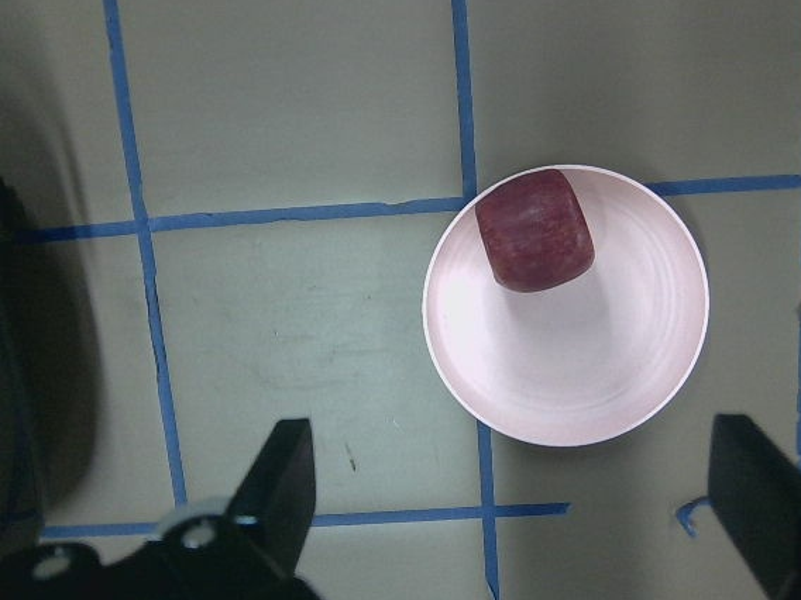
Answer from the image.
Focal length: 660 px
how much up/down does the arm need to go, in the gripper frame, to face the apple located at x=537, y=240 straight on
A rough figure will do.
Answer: Up: 1 cm
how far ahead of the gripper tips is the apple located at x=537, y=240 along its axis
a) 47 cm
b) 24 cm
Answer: b)
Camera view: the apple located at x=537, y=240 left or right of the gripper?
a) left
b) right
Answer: b)
